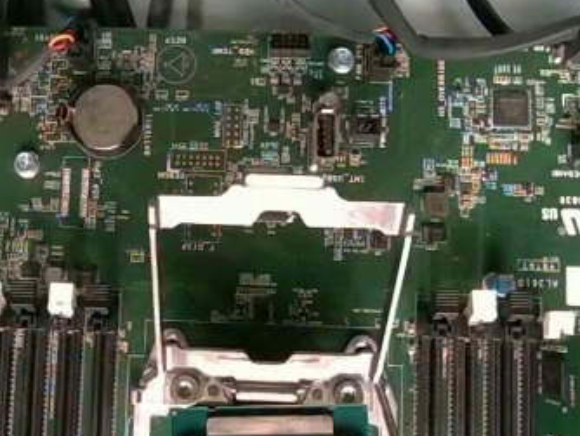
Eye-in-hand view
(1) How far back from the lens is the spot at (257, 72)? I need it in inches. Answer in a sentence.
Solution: It's 8.3 inches away.
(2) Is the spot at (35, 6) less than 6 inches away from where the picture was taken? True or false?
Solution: False
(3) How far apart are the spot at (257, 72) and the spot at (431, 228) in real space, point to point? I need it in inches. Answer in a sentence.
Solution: I'd say 2.8 inches.
